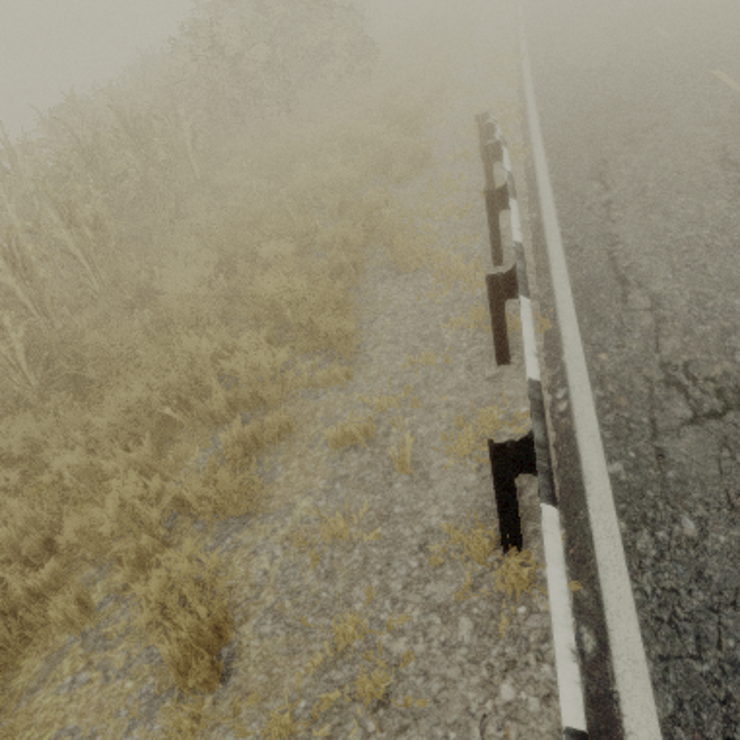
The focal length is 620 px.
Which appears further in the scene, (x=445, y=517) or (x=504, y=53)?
(x=504, y=53)

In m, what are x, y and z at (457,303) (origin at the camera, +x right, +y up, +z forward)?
(0.97, 0.73, 6.60)

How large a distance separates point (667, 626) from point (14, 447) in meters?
5.36

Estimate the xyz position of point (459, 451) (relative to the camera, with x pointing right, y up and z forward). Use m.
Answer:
(0.72, -0.62, 4.87)

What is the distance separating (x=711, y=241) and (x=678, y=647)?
15.1 feet

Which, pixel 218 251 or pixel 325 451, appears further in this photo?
pixel 218 251

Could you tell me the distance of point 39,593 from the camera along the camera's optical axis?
16.1ft

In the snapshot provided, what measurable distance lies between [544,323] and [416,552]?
267 centimetres

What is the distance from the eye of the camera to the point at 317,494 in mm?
4970

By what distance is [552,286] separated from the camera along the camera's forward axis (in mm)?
6392

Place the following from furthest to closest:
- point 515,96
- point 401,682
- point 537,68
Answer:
point 537,68, point 515,96, point 401,682

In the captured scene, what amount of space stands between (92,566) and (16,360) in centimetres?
287

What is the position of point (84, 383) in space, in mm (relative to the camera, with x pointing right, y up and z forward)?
(-3101, -107, 7237)

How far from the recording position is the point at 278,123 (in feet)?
48.7

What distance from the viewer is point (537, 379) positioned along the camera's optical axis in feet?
12.8

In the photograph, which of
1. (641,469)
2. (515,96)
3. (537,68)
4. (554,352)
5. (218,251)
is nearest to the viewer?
(641,469)

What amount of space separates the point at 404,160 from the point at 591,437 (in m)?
7.54

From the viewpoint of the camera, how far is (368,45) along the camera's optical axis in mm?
16758

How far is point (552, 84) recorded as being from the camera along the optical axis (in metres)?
13.0

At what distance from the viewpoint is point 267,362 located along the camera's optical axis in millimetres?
5677

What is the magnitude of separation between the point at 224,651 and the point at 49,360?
15.7ft

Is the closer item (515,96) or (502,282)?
(502,282)

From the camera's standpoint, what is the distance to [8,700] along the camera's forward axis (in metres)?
4.31
